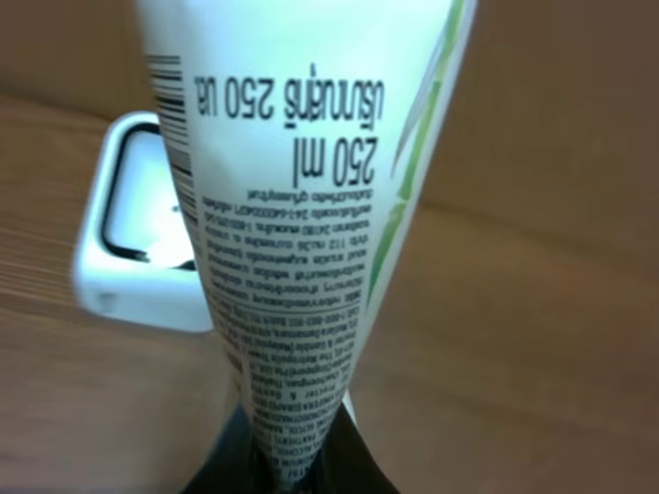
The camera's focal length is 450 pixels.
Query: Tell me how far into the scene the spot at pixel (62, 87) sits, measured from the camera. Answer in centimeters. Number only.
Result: 33.9
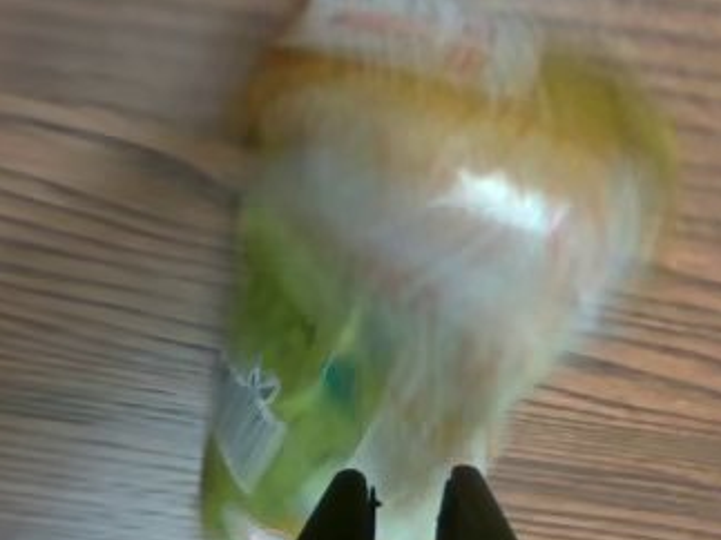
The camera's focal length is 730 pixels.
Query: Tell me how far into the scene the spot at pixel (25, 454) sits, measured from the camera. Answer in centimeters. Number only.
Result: 19.7
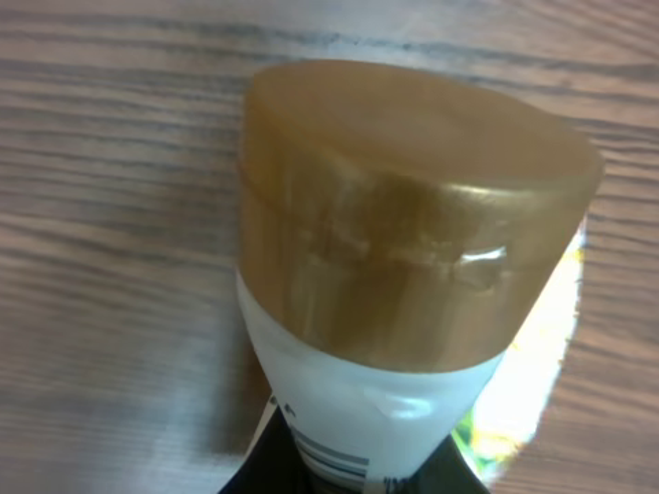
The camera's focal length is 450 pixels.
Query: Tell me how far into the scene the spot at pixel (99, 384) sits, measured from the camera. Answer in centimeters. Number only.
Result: 18.9
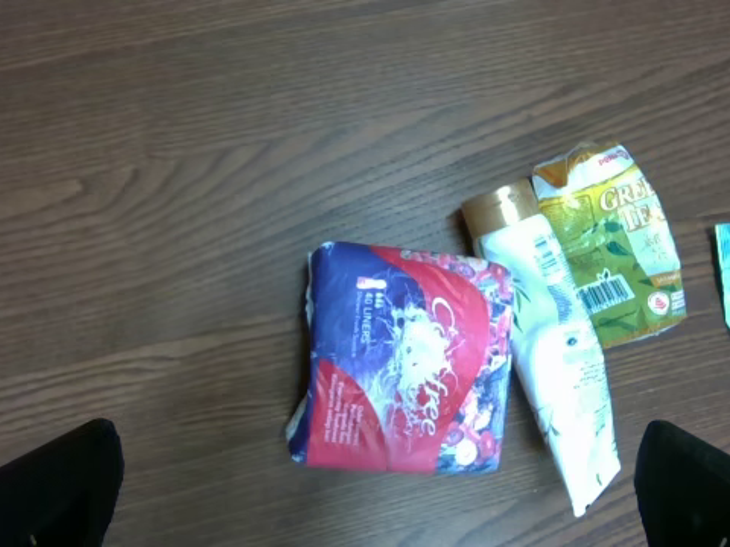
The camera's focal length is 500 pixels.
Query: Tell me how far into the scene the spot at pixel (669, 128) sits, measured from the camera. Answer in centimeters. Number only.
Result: 37.9
